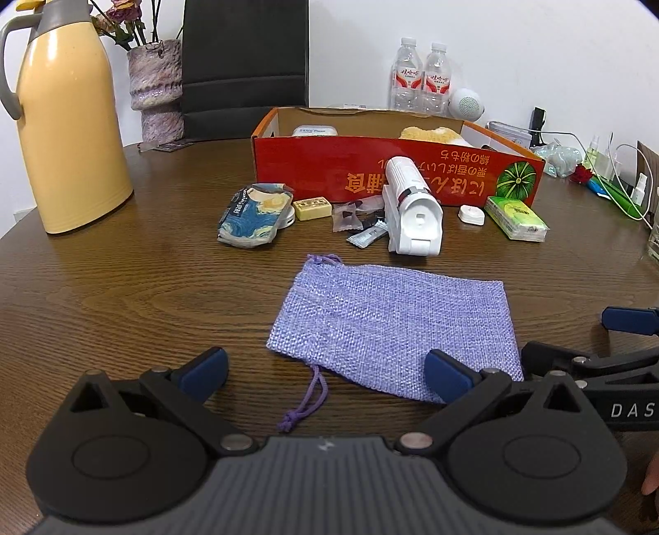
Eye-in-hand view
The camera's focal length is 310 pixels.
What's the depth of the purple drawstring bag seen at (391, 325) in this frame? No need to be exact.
approx. 7 inches
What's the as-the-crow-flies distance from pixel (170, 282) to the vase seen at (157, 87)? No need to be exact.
approx. 20 inches
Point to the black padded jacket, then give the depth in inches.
I don't see the black padded jacket anywhere in the frame.
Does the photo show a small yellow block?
yes
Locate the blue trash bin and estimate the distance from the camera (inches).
This photo doesn't show any blue trash bin.
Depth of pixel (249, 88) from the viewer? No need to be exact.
approx. 19 inches
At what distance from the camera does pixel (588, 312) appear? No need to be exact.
approx. 7 inches
